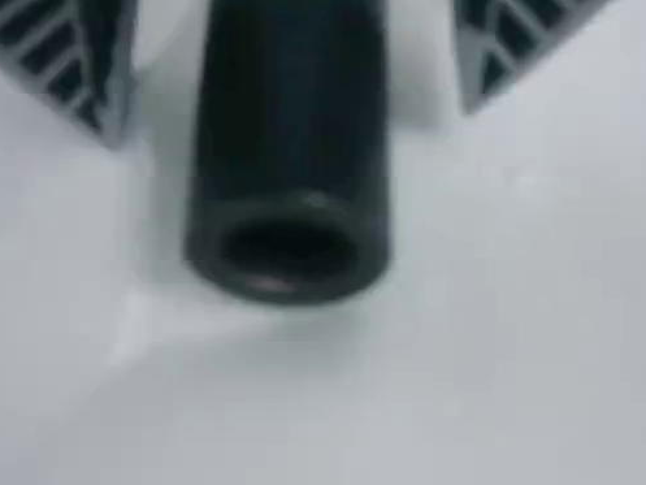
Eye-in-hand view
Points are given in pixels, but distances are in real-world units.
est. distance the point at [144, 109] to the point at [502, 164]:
7.5 cm
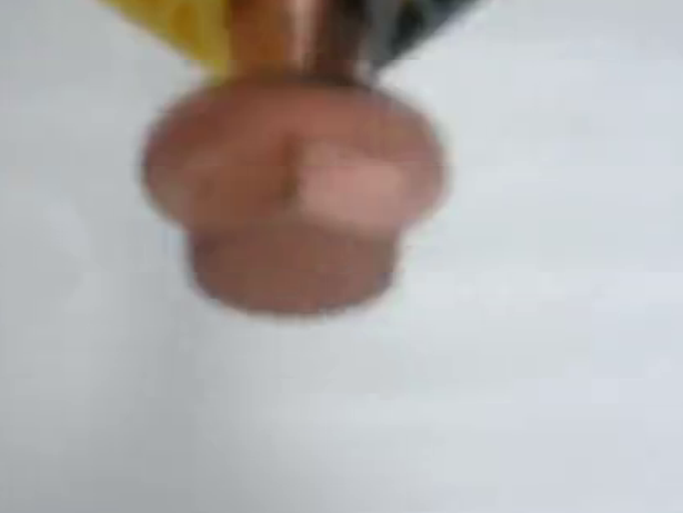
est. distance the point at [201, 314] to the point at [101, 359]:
2.7 cm
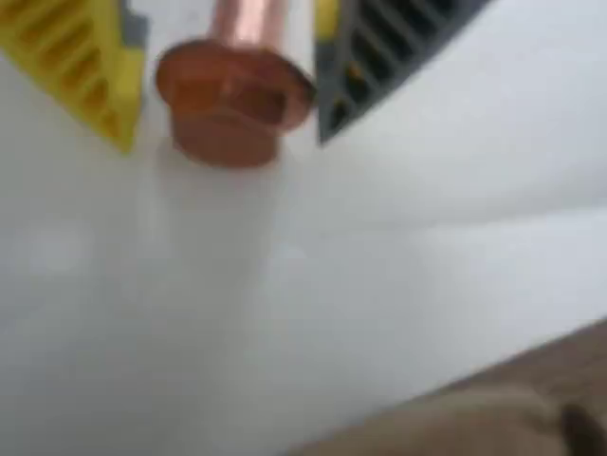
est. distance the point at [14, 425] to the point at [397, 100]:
16.2 cm
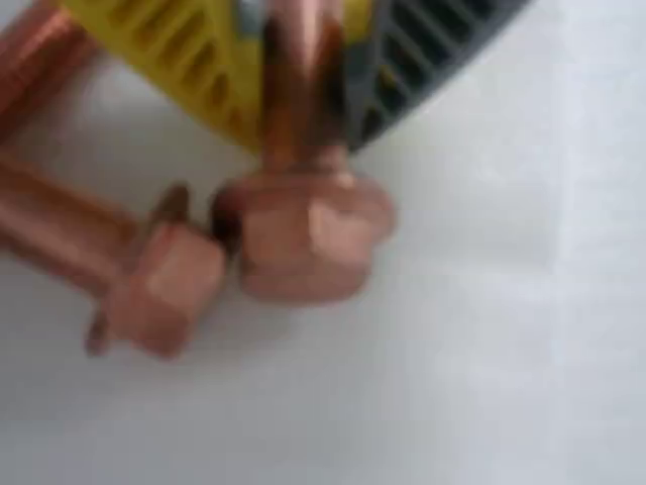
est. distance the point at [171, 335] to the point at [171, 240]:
1.9 cm
